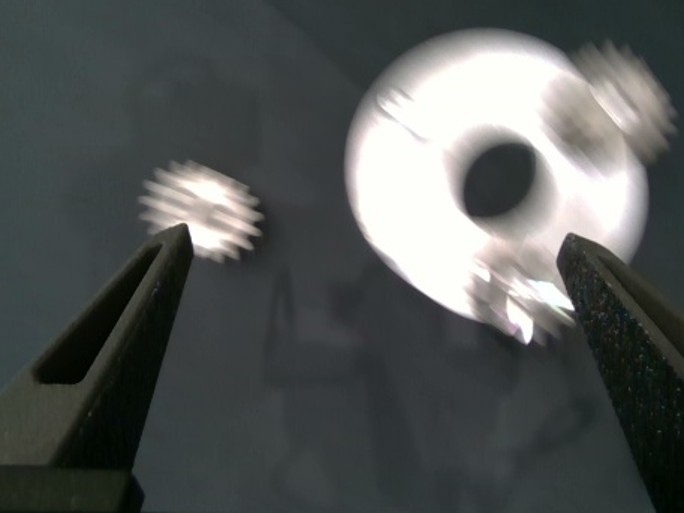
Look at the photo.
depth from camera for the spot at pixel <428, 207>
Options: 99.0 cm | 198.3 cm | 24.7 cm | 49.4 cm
24.7 cm

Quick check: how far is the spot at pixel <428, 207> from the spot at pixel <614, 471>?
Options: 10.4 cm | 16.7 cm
16.7 cm

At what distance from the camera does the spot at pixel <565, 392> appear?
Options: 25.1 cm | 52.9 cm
25.1 cm

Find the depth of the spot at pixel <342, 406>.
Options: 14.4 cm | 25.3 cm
25.3 cm

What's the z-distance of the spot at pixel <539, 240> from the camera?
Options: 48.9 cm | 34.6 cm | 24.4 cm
24.4 cm

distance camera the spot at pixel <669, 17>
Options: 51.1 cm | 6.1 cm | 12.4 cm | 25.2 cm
25.2 cm

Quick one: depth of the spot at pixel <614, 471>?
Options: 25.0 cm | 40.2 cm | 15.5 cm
25.0 cm

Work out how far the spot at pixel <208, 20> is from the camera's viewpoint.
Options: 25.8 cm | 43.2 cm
25.8 cm

